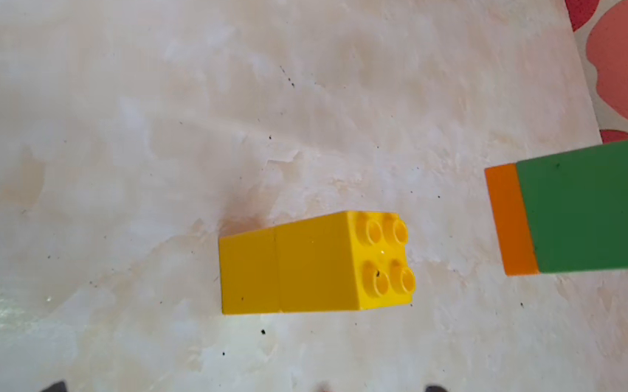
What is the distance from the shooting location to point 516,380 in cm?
40.9

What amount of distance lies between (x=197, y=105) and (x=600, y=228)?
16.6 centimetres

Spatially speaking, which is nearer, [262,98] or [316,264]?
[316,264]

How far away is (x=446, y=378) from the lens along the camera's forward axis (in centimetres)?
34.3

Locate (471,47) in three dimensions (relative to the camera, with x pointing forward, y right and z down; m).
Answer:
(0.488, 0.147, -0.137)

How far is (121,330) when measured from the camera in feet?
0.620

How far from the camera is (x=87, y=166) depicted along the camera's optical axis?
0.616 feet

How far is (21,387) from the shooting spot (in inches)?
6.32

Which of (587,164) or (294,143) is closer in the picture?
(587,164)

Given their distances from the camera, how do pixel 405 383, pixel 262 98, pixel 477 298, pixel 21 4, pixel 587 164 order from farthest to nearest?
pixel 477 298 > pixel 405 383 > pixel 262 98 > pixel 21 4 > pixel 587 164

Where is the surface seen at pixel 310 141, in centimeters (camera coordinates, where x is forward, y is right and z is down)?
(29.0, -0.4, -3.1)

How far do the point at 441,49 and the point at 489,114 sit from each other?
82 mm

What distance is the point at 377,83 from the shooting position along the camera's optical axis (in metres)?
0.355

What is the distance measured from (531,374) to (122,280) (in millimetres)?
349

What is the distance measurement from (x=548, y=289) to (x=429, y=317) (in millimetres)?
197

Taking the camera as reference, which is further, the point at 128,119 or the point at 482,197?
the point at 482,197

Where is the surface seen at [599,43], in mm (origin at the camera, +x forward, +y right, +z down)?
(806, 430, -225)

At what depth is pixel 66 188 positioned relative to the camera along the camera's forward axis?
0.592 ft

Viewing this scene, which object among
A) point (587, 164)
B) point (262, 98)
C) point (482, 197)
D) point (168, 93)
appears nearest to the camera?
point (587, 164)

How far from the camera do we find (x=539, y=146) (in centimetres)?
55.5

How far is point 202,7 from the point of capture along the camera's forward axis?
247 millimetres

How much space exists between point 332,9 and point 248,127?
12.5cm
